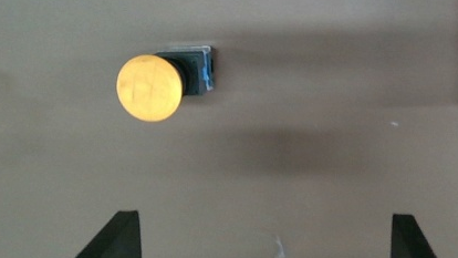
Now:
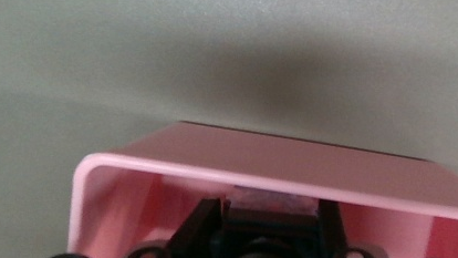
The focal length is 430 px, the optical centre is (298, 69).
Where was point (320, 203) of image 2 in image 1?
on the gripper
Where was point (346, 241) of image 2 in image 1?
on the gripper
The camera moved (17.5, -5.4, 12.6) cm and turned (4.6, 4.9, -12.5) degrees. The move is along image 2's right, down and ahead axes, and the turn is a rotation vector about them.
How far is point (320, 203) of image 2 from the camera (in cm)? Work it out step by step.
In image 1: it moves with the camera, so can't triangulate
Estimated depth ≈ 15.0 cm
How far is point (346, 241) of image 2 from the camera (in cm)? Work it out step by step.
In image 1: it moves with the camera, so can't triangulate
Estimated depth ≈ 12.9 cm
